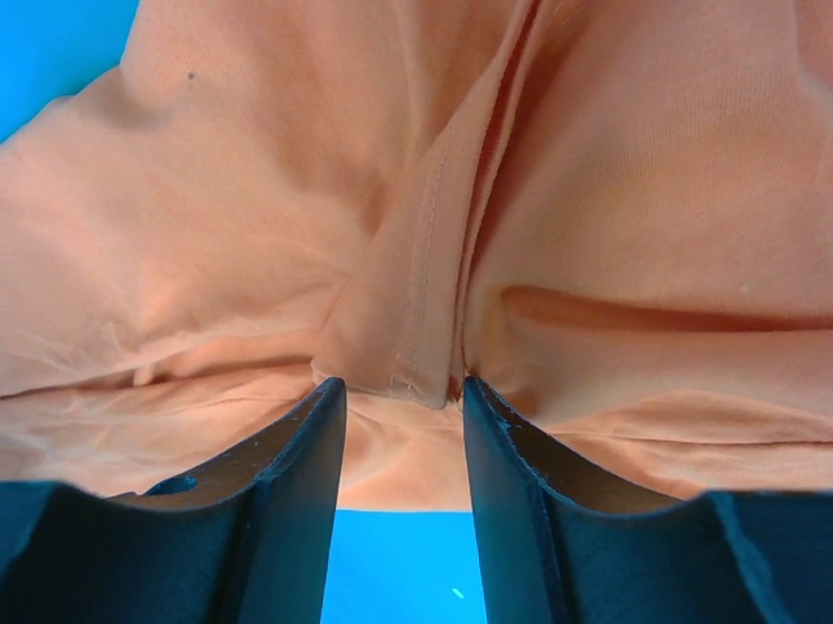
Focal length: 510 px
Moving straight along its axis, the tool tip reaches the level of the orange cloth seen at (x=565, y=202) after 0.6 inches.
To bring the tool in line with the orange cloth, nudge it right.
